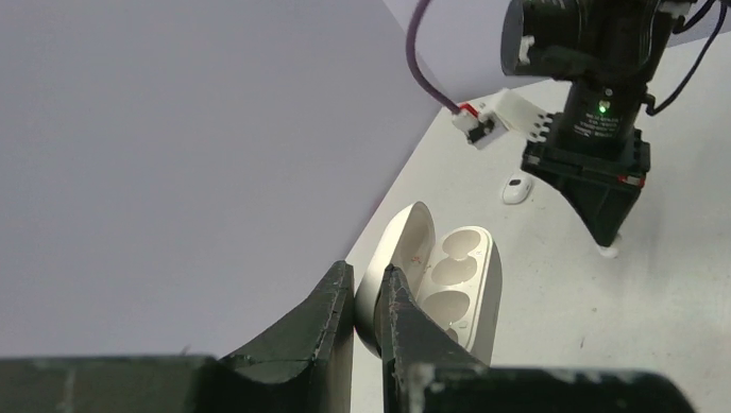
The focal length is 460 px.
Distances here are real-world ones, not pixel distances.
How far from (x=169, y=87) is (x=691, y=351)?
0.745 meters

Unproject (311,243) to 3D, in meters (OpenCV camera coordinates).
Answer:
(-0.100, 0.071, 0.870)

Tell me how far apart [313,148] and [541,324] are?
52.8cm

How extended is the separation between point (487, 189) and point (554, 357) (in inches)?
13.30

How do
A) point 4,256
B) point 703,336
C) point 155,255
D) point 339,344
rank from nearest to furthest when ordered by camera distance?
point 339,344 → point 703,336 → point 4,256 → point 155,255

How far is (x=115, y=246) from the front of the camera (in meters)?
0.666

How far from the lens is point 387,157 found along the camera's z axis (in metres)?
0.992

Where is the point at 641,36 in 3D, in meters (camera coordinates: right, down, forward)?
(0.192, -0.118, 0.314)

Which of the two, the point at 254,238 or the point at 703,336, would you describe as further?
the point at 254,238

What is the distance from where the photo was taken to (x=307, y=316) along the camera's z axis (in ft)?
0.321

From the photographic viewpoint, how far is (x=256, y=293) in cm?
79.8

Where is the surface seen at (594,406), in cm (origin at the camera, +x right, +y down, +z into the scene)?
(1.6, 1.4, 3.1)

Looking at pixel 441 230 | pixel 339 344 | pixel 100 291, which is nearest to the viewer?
pixel 339 344

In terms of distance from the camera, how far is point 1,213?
0.587 metres

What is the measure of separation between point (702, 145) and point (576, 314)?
267mm

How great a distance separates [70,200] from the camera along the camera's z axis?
633mm

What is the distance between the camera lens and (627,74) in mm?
331

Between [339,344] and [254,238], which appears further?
[254,238]

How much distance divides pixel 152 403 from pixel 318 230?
85.1cm

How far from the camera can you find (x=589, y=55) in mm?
325

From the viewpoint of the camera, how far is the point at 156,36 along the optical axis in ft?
2.320

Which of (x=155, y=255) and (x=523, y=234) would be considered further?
(x=155, y=255)

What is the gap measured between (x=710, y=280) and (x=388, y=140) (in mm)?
667
